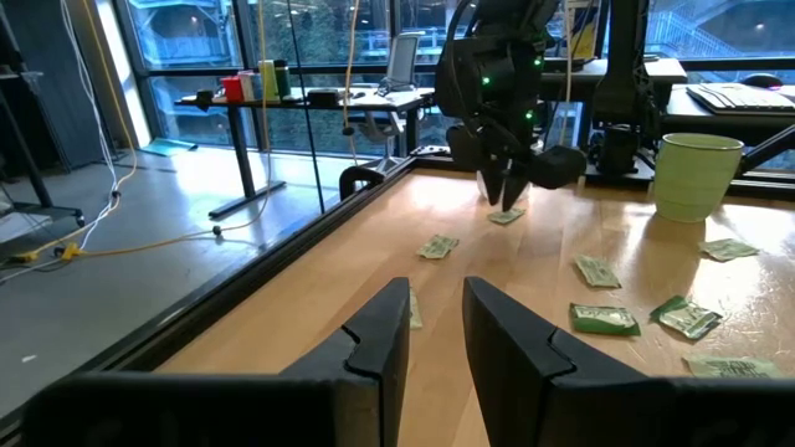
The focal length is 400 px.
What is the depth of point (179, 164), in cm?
423.4
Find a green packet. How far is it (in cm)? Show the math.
Location: (598, 320)
Opposite edges: (572, 318), (636, 322)
Size in the image = sqrt((636 - 572)^2 + (322 - 318)^2) = 64 px
Physical size: about 5.4 cm
Distance = focal length * physical size / size in the image = 400 * 5.4 / 64 = 33.8 cm
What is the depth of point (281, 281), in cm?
43.9
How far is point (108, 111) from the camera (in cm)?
421.2
